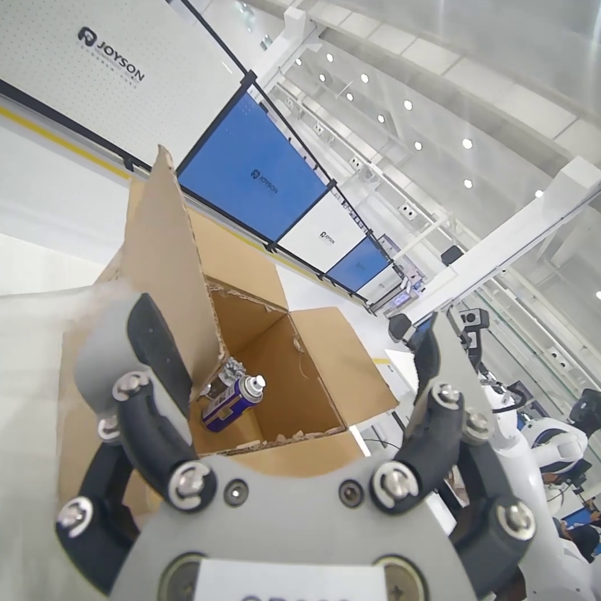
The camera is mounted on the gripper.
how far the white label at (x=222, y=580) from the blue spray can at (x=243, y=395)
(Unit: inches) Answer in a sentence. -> The actual distance between the white label at (x=222, y=580) and the blue spray can at (x=243, y=395) is close to 13.5 in.
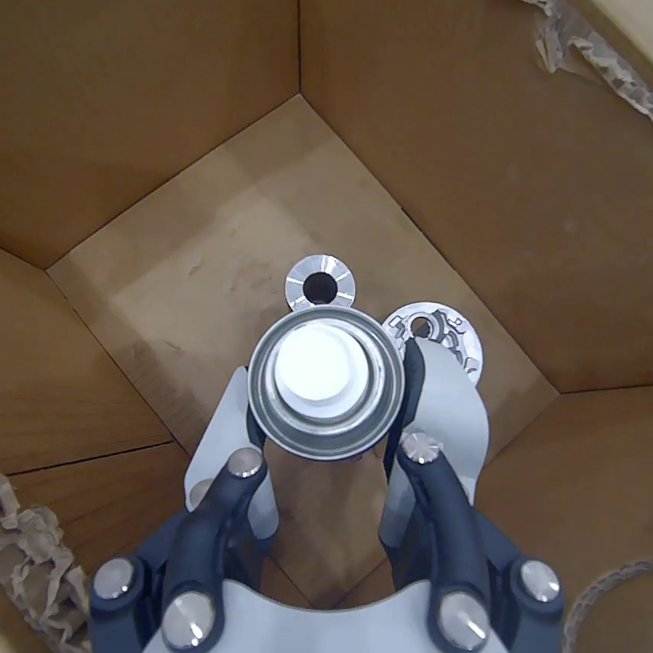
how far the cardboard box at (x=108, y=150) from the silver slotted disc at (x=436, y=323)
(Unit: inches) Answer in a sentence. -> The actual distance between the cardboard box at (x=108, y=150) and the silver slotted disc at (x=436, y=323) is close to 8.2 in.
